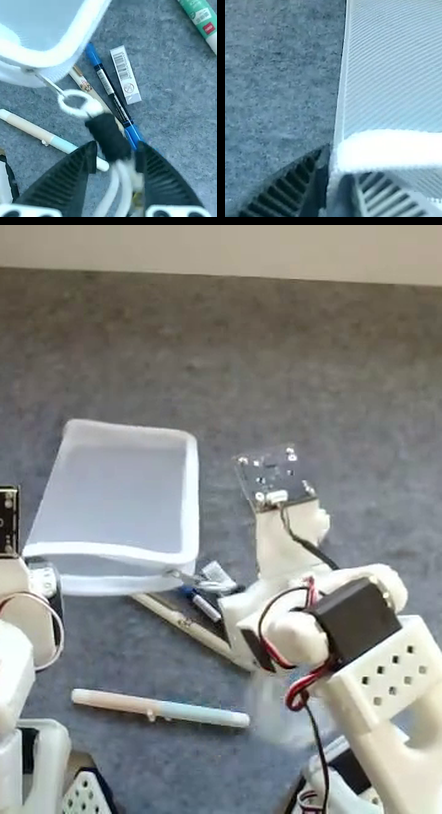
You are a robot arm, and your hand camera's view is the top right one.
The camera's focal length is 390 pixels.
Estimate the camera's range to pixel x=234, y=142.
244 mm
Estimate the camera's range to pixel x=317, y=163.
125 mm
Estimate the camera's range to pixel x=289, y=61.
264 mm
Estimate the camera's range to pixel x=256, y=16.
280 mm
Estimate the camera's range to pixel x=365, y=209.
102 mm
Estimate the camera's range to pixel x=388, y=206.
101 mm
